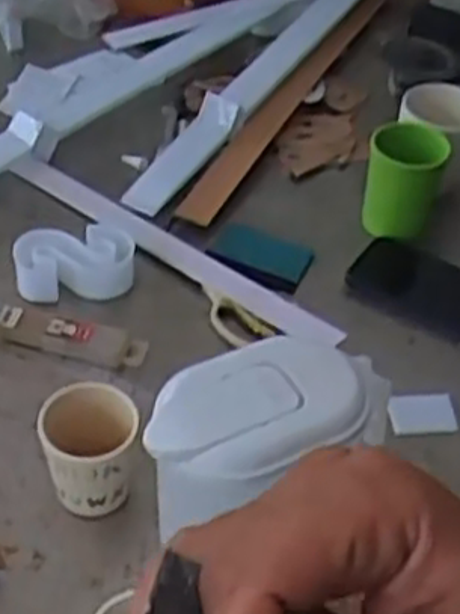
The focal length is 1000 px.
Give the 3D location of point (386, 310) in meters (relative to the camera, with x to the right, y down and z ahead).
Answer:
(0.151, 0.003, 0.977)

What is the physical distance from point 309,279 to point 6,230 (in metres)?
0.341

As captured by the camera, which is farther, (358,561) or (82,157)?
(82,157)

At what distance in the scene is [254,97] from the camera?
116.9 cm

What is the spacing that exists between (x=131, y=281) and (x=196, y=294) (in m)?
0.070

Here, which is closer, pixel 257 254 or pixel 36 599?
pixel 36 599

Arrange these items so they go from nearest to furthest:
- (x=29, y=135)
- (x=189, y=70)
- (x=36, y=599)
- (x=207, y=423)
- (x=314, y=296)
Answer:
(x=207, y=423) → (x=36, y=599) → (x=314, y=296) → (x=29, y=135) → (x=189, y=70)

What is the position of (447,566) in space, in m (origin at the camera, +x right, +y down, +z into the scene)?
(0.048, 0.058, 0.227)

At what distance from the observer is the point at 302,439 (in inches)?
24.25

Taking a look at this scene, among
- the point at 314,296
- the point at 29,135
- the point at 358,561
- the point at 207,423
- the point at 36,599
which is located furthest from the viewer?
the point at 29,135

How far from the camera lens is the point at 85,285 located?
0.972 m

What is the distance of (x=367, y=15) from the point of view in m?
1.303

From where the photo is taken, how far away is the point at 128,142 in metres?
1.209

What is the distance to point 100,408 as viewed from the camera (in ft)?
2.505

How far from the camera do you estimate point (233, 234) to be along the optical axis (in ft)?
3.358

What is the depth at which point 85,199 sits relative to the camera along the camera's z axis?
1.076 m

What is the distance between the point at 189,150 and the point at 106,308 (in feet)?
0.769

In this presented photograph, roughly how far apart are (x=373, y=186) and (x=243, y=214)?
138 mm

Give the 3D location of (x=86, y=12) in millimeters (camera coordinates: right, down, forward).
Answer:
(-203, -418, 1399)

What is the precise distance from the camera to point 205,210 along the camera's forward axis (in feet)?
3.386

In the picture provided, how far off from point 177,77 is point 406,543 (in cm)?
105.9

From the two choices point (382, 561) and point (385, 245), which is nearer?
point (382, 561)

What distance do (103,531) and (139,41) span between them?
703 mm
